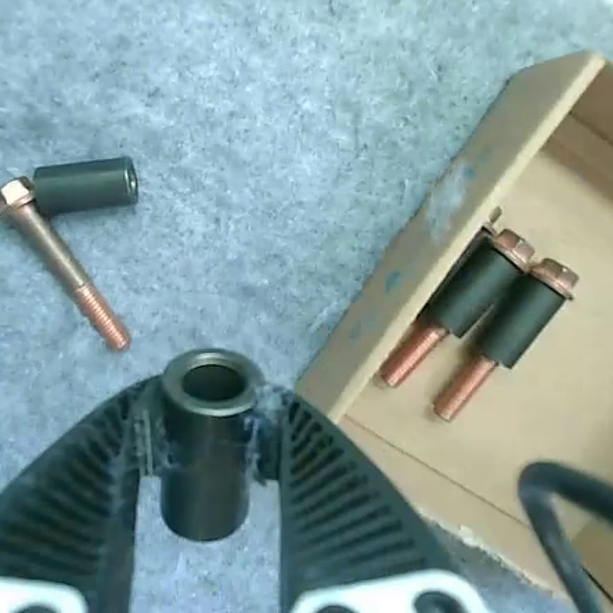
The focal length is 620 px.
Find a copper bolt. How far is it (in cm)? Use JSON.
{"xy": [14, 198], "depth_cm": 22.3}
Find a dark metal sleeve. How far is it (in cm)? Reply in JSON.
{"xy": [107, 183], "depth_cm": 22.2}
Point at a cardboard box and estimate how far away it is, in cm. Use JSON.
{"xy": [568, 152], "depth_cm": 23.9}
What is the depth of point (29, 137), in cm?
23.2
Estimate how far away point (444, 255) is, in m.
0.195
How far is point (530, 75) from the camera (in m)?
0.220
